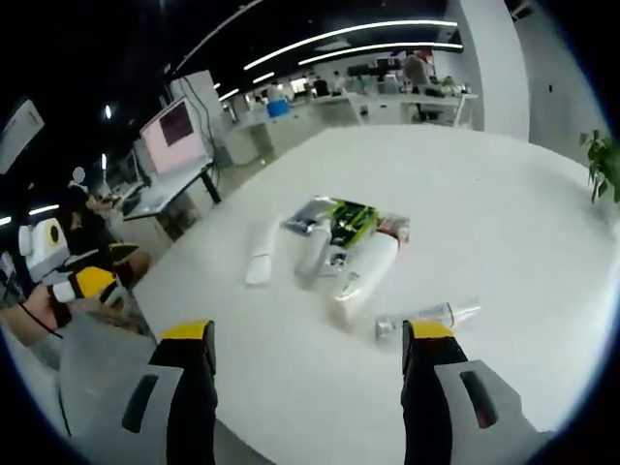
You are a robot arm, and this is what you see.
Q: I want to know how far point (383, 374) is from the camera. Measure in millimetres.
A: Around 162 millimetres.
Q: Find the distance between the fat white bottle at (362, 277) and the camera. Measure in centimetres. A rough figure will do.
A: Around 22 centimetres.
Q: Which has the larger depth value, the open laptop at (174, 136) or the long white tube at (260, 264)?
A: The open laptop.
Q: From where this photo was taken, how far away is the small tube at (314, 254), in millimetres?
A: Around 291 millimetres.
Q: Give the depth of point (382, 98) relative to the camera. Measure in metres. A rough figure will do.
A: Around 2.13 metres.
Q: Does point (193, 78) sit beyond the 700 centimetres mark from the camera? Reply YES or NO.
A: NO.
